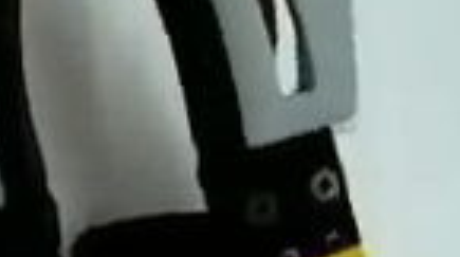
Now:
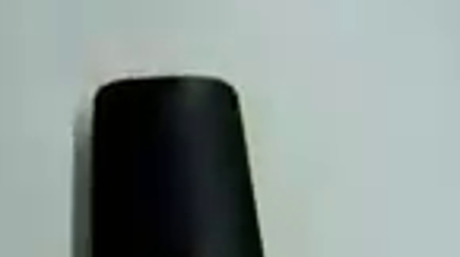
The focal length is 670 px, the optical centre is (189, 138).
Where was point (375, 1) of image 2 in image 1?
[399, 66]
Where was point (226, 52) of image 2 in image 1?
hidden
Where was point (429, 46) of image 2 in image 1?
[459, 122]
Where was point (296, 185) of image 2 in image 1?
out of view
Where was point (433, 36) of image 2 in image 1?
out of view
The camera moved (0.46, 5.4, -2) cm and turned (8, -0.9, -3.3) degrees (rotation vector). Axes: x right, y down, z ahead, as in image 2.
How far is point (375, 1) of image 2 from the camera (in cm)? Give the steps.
In image 1: (399, 66)
Lens distortion: too large to triangulate
Depth by eye ≈ 21.1 cm
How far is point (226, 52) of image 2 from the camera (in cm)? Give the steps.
In image 1: hidden, so can't triangulate
Depth by eye ≈ 19.3 cm
